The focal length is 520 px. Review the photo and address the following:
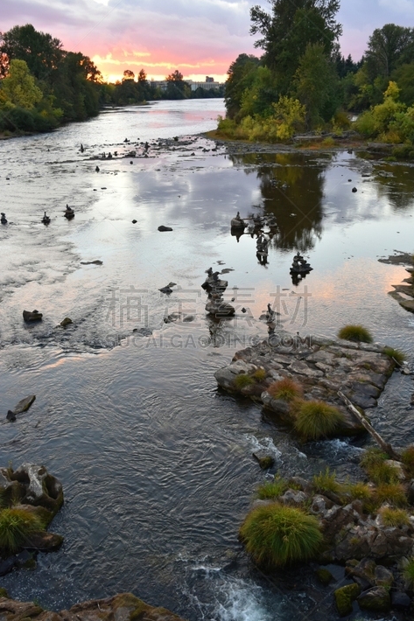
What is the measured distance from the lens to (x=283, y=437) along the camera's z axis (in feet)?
63.6

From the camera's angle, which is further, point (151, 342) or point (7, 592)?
point (151, 342)

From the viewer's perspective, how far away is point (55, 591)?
1339cm

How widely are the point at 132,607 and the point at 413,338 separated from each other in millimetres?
19772

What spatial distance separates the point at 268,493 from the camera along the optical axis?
15.8 metres

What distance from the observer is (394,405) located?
823 inches

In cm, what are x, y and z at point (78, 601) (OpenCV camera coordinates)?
(-323, 732, 1307)

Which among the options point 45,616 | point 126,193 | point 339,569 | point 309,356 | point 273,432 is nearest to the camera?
point 45,616

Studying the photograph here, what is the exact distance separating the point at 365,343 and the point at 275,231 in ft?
76.0

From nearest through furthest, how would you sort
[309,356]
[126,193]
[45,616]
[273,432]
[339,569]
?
[45,616] < [339,569] < [273,432] < [309,356] < [126,193]

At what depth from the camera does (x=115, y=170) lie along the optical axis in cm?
7911

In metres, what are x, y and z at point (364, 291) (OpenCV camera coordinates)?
(9.95, -1.19, 33.15)

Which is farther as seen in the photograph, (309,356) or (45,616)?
(309,356)

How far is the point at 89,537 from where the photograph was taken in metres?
15.1

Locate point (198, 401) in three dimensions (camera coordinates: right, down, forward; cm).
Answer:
(-36, 375, 2166)

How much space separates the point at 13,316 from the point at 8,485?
15.0 metres

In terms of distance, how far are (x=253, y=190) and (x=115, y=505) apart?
2078 inches

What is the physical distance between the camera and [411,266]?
37.6 m

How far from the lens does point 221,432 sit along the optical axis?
1963cm

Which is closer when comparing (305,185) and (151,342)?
(151,342)

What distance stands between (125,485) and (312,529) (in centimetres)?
624

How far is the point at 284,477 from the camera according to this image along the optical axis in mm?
17114

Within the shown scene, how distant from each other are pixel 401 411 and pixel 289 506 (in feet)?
25.4
